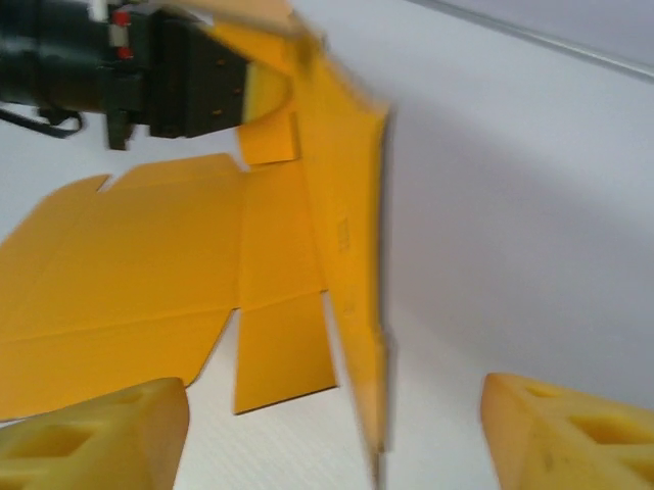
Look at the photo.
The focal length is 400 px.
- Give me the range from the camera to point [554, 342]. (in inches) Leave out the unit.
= 11.1
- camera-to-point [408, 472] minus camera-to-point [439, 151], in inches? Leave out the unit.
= -5.4
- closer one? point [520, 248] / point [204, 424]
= point [204, 424]
